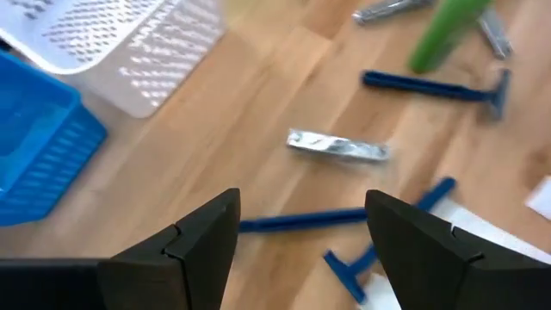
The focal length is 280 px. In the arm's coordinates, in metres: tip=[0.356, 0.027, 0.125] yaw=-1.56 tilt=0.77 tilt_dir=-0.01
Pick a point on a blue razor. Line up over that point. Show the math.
Blue razor: at (301, 221)
Where the gripper would land: (290, 242)
Gap right in the picture: about 0.009 m
Gap up in the picture: about 0.014 m
Picture right, in the arm's axes = (cos(yaw), sin(yaw)) = (cos(-1.56), sin(-1.56)) = (0.011, -1.000)
Picture up, in the arm's axes = (-sin(yaw), cos(yaw)) = (1.000, 0.011)
Move = gap right * picture right + gap up * picture up = 0.009 * (0.011, -1.000) + 0.014 * (1.000, 0.011) = (0.014, -0.009) m
Target = tip + move = (0.356, 0.027) + (0.014, -0.009) = (0.370, 0.018) m
Length of the move = sqrt(0.014^2 + (-0.009)^2) = 0.017 m
Lined up before the move (within 0.02 m)? 0.017 < 0.02, so yes
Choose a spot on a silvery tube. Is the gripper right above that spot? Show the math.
Silvery tube: at (337, 147)
Where the gripper would land: (290, 242)
Gap right in the picture: about 0.039 m
Gap up in the picture: about 0.069 m
Picture right, in the arm's axes = (cos(yaw), sin(yaw)) = (cos(-1.56), sin(-1.56)) = (0.011, -1.000)
Picture up, in the arm's axes = (-sin(yaw), cos(yaw)) = (1.000, 0.011)
Move = gap right * picture right + gap up * picture up = 0.039 * (0.011, -1.000) + 0.069 * (1.000, 0.011) = (0.069, -0.038) m
Target = tip + move = (0.356, 0.027) + (0.069, -0.038) = (0.425, -0.011) m
Length of the move = sqrt(0.069^2 + (-0.038)^2) = 0.079 m
Lined up (within 0.02 m)? 0.079 >= 0.02, so no
